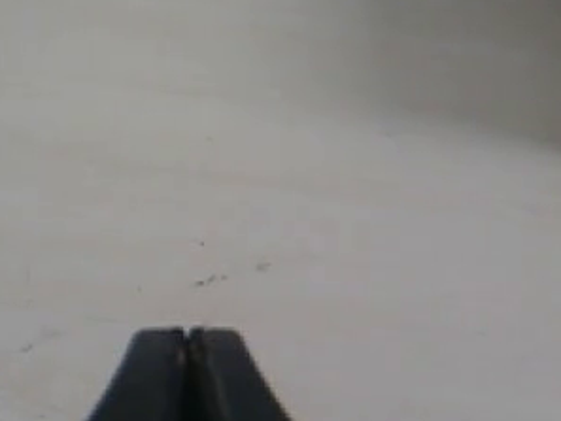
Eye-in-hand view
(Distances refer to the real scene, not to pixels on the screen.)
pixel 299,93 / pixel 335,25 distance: 8.9 cm
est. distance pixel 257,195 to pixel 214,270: 5.8 cm
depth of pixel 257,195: 43.3 cm
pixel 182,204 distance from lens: 41.8 cm
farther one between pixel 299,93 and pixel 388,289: pixel 299,93
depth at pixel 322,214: 42.9 cm
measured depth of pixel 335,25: 57.7 cm
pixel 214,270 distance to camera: 38.8 cm
